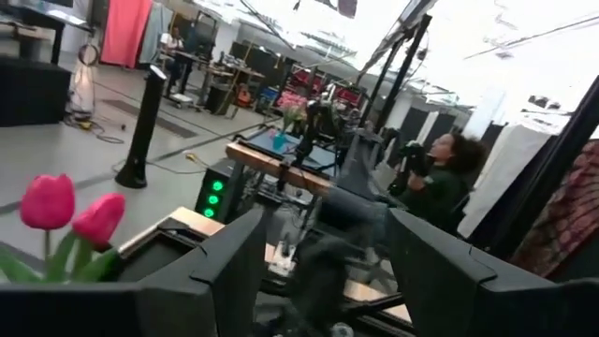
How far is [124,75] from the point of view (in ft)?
19.20

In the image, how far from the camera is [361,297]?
0.79 meters

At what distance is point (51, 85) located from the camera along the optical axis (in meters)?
2.90

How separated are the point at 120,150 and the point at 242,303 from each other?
11.612 feet

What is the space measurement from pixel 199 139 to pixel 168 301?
4.56 meters

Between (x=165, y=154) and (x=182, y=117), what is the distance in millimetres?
1837

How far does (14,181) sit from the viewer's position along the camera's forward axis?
6.672 ft

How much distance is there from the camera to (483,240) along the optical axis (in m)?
3.22

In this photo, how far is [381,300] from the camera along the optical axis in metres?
0.71

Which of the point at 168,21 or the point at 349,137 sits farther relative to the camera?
the point at 168,21

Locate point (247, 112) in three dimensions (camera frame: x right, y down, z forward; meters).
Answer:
(-1.083, -1.169, 6.108)

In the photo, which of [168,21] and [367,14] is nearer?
[367,14]

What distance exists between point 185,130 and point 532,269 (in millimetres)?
4375

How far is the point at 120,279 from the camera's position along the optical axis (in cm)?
58.8

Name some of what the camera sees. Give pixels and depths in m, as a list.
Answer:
- table (318, 156): 2.079 m
- red tulips (69, 211): 0.264 m

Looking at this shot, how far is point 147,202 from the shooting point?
241.9 cm

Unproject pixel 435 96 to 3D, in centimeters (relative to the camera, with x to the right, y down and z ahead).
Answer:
(210.8, -116.2, 473.9)

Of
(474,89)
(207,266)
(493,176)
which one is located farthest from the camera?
(474,89)
